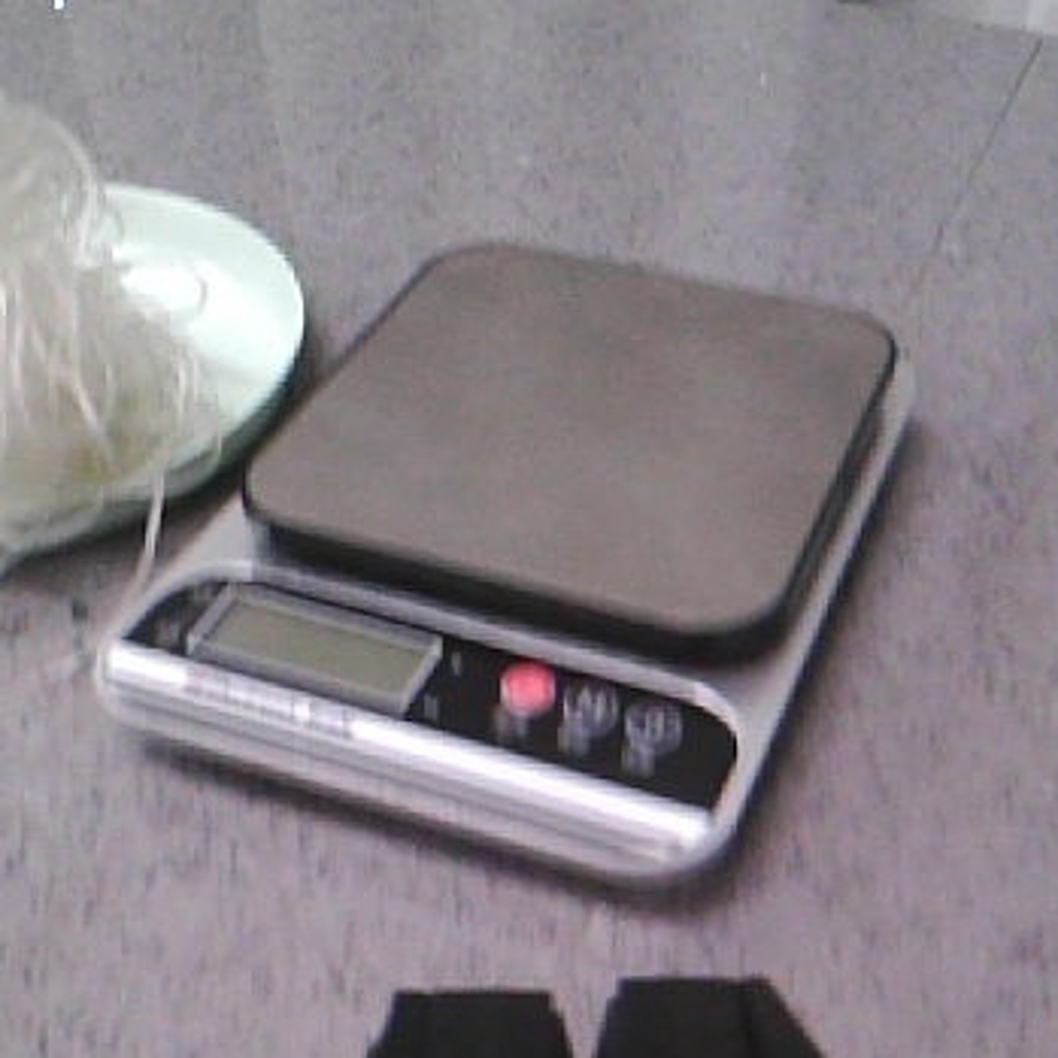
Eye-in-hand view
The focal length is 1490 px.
Query: In the real world, how wide is the scale in inches? Round it.
Result: 6 inches.
Query: how far away is the scale from the camera in this shot
Use inches. Round it.
Result: 13 inches.
